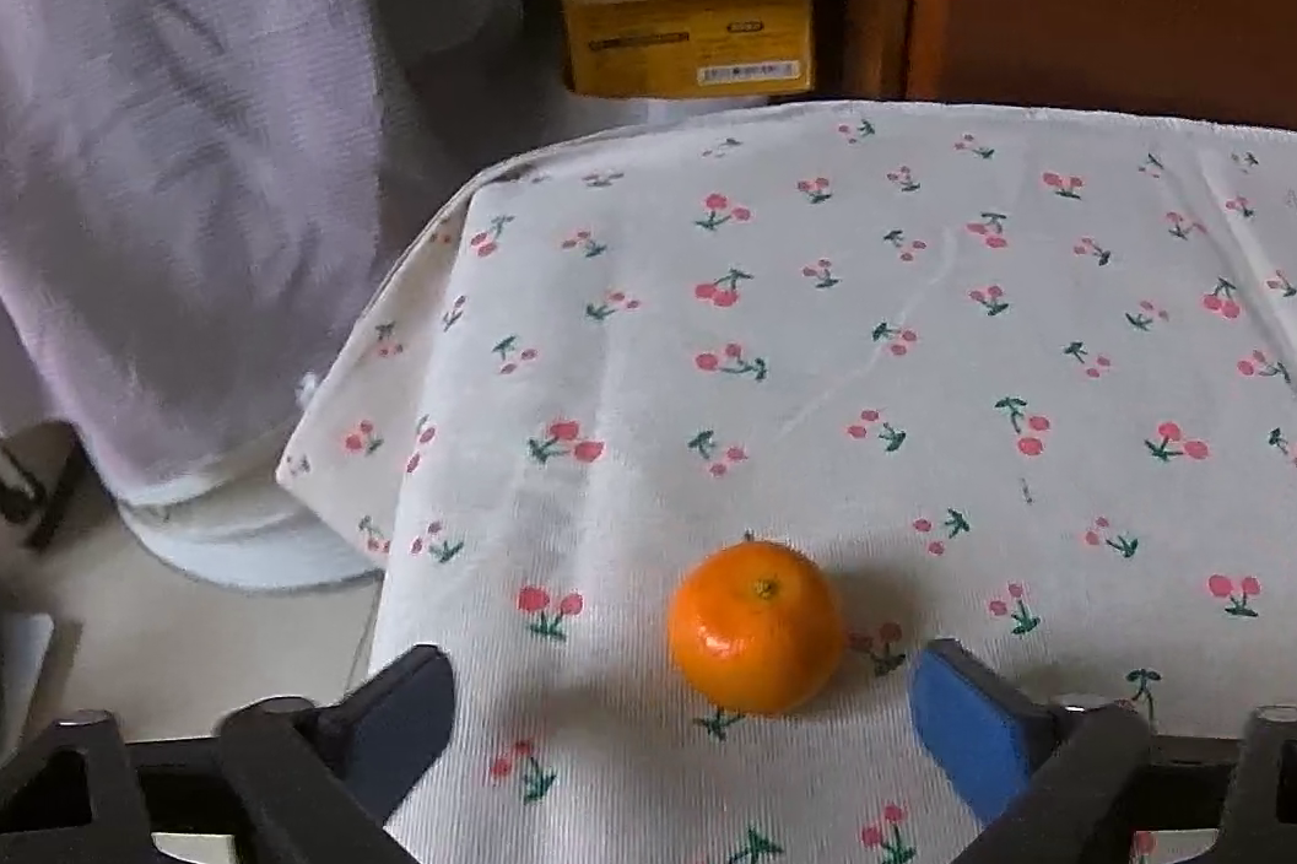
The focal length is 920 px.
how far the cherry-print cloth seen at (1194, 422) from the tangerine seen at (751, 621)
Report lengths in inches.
about 5.5 inches

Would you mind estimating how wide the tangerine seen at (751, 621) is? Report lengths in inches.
about 1.2 inches

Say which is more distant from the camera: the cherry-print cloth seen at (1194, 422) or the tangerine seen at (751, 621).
the cherry-print cloth

